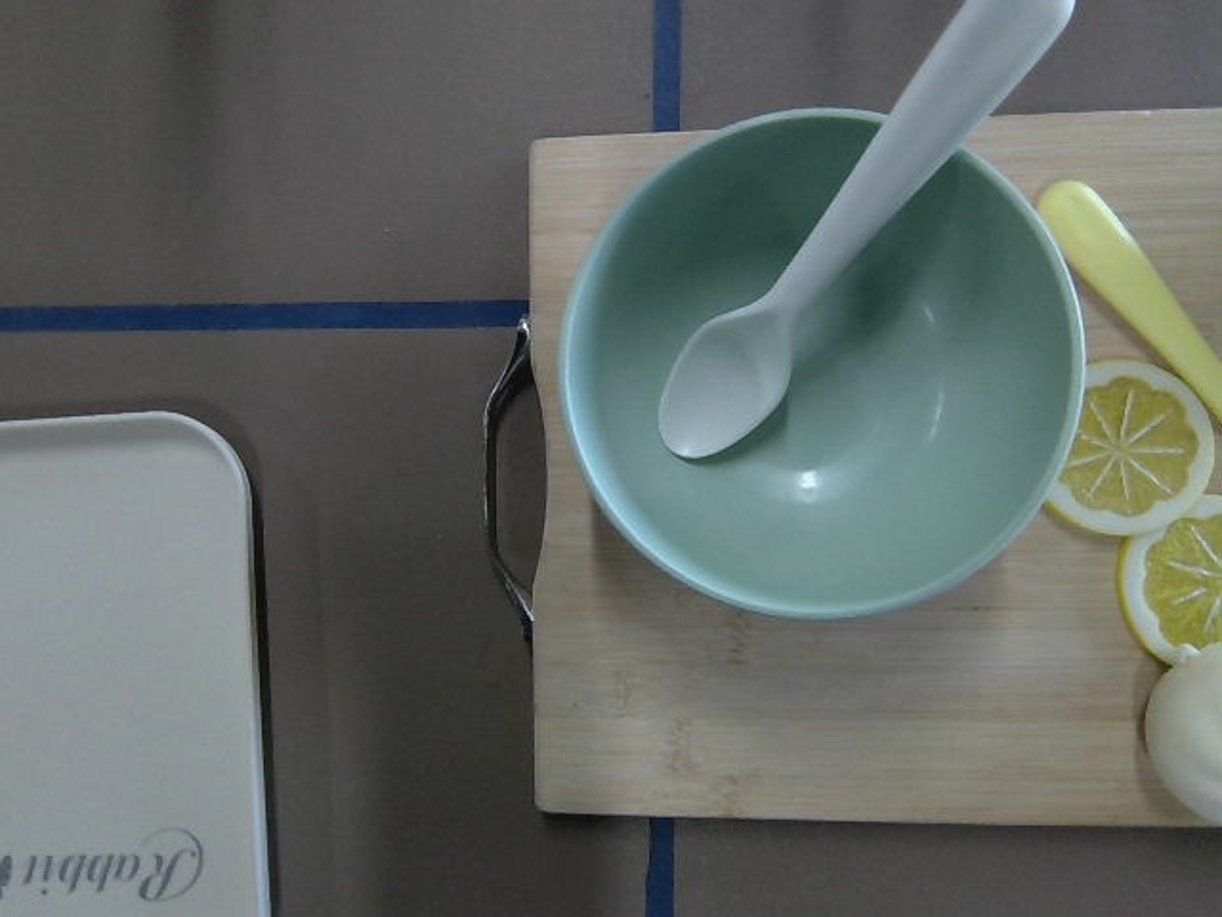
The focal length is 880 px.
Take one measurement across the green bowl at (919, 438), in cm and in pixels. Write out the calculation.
Real size ≈ 13.6 cm
Edges: (580, 269), (1060, 463)
Apparent size = √((1060 − 580)² + (463 − 269)²) = 518 px
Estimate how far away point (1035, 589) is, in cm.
29.8
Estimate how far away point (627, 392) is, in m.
0.28
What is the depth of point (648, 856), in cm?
32.0
